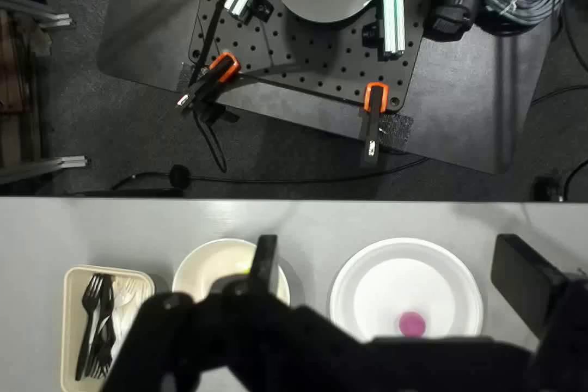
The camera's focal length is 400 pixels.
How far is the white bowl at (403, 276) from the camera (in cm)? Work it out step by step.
Real size ≈ 21.6 cm
Opposite edges: (332, 292), (476, 285)
Apparent size = √((476 − 332)² + (292 − 285)²) = 144 px
Depth = focal length × real size ÷ apparent size = 400 × 21.6 ÷ 144 = 60.0 cm
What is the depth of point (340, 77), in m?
0.632
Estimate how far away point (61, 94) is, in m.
1.547
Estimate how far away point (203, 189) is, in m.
1.530
